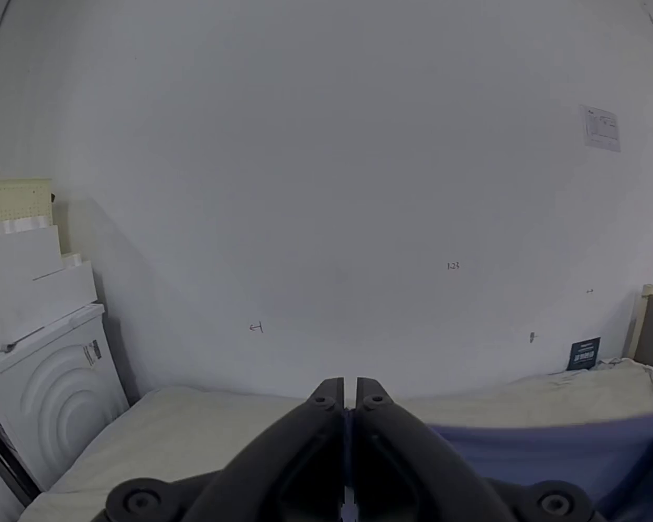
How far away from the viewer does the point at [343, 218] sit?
87.6cm

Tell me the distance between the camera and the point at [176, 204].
91.8cm

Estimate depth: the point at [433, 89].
77.5cm

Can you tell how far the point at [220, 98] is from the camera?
83.8cm

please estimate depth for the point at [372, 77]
78.6cm

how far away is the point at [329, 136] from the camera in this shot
83.4cm

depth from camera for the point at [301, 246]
90.3cm

